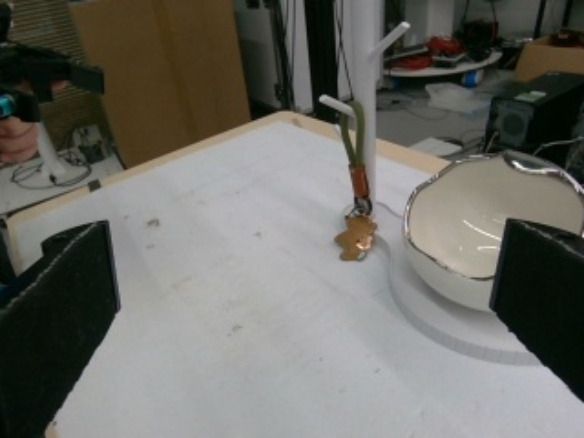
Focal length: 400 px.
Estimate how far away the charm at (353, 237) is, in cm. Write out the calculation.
Real size ~ 3.3 cm
Edges: (342, 233), (371, 243)
Size in the image = sqrt((371 - 342)**2 + (243 - 233)**2) = 31 px
Depth = focal length * real size / size in the image = 400 * 3.3 / 31 = 42.6 cm
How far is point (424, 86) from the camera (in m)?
2.879
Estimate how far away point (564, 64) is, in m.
2.188
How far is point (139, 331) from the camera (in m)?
0.380
